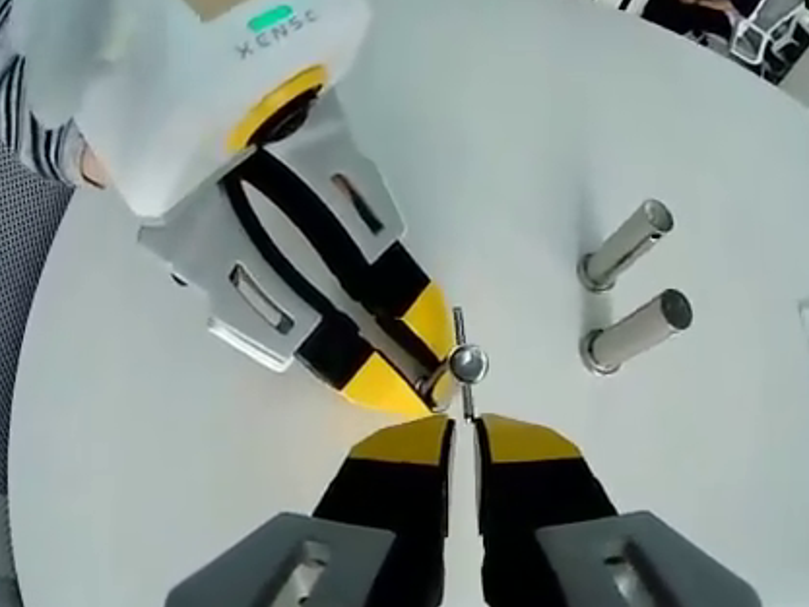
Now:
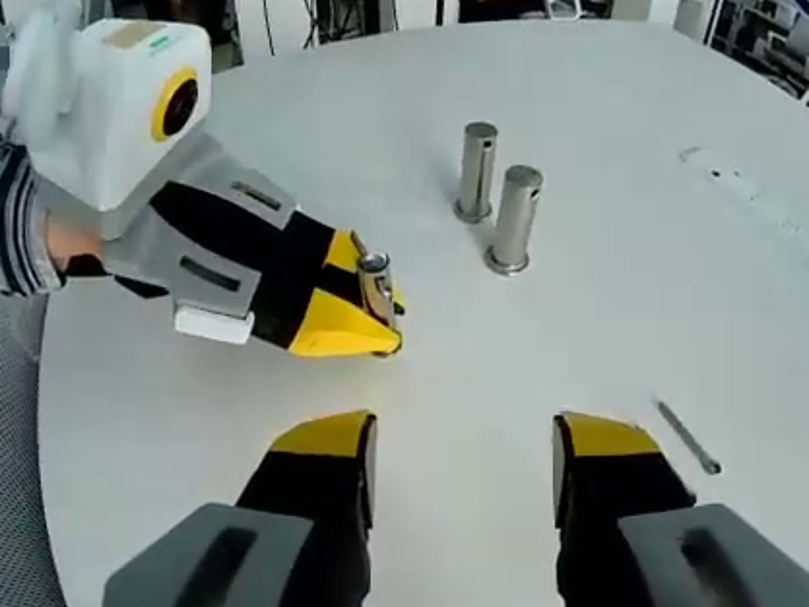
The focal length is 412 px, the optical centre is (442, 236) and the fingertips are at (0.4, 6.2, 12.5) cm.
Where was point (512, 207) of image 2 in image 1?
[646, 324]
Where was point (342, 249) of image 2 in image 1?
[430, 313]
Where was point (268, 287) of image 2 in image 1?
[323, 337]
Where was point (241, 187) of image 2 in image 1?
[344, 182]
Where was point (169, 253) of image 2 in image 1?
[221, 257]
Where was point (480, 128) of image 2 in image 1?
[656, 213]
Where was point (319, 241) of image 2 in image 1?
[406, 288]
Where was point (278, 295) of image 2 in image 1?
[330, 350]
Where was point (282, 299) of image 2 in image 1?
[333, 355]
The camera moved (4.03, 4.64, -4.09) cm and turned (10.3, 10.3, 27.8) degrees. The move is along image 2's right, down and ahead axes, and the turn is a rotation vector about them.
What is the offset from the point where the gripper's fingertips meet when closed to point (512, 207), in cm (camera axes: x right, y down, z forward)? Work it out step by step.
Match in image 1: (646, 324)
Lens distortion: noticeable, but triangulation still works here
With the camera's turn undone = (646, 324) rotated by (-10.3, -10.3, -27.8) degrees = (601, 306)
Disparity in y = 306 − 207 = 99 px
Pixels from centre = 306 − 236 = 70 px
Depth = (focal length × move down − pixels from centre × move ahead) / disparity = (412 × 4.64 − 70 × (-4.09)) / 99 = (1911.68 − (-286.3)) / 99 = 2197.98 / 99 = 22.2 cm
Right of the camera = (x − centre x) × depth / focal length = (512 − 442) × 22.2 / 412 = 3.8 cm
Down from the camera = (y − centre y) × depth / focal length = (207 − 236) × 22.2 / 412 = -1.6 cm
Offset = (right, down, depth) − fingertips = (3.8, -1.6, 22.2) − (0.4, 6.2, 12.5) = (3.4, -7.8, 9.7) cm
Between the fingers? no
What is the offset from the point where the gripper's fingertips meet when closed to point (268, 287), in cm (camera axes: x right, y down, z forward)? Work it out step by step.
Match in image 1: (323, 337)
Lens distortion: small
With the camera's turn undone = (323, 337) rotated by (-10.3, -10.3, -27.8) degrees = (318, 497)
Disparity in y = 497 − 287 = 210 px
Pixels from centre = 497 − 236 = 261 px
Depth = (focal length × move down − pixels from centre × move ahead) / disparity = (412 × 4.64 − 261 × (-4.09)) / 210 = (1911.68 − (-1067.49)) / 210 = 2979.17 / 210 = 14.2 cm
Right of the camera ≈ -6.4 cm
Down from the camera ≈ 1.9 cm
Offset = (right, down, depth) − fingertips = (-6.4, 1.9, 14.2) − (0.4, 6.2, 12.5) = (-6.8, -4.3, 1.7) cm
Between the fingers? no
